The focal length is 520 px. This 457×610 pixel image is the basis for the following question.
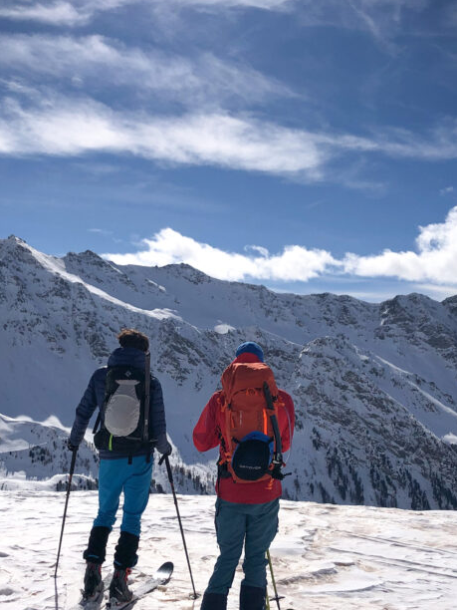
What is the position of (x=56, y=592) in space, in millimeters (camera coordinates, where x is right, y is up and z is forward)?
(-2176, -3673, 6134)

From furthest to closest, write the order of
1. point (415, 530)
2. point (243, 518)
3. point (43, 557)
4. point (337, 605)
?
point (415, 530) > point (43, 557) > point (337, 605) > point (243, 518)

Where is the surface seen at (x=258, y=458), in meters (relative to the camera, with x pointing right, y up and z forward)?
(0.28, -1.52, 4.85)

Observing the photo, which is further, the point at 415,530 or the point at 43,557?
the point at 415,530

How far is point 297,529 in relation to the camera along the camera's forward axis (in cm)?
1006

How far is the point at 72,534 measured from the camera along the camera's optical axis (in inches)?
350

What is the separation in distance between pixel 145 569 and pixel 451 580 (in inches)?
179

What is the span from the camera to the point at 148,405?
6.63 meters

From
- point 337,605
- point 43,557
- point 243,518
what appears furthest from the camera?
point 43,557

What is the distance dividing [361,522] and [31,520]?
7.03m

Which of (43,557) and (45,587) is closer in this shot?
(45,587)

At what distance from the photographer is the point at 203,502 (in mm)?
12491

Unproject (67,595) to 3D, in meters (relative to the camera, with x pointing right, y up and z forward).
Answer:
(-2.02, -3.67, 6.06)

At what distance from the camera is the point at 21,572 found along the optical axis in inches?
269

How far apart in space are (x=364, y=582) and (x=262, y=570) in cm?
301

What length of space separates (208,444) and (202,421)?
0.31 metres

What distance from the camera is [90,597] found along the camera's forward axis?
588 centimetres

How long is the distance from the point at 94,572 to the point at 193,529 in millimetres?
3963

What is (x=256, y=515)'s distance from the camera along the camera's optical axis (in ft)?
16.5

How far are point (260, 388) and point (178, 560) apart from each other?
4.21m

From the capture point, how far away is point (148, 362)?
22.3ft

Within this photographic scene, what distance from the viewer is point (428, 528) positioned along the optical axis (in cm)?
1082
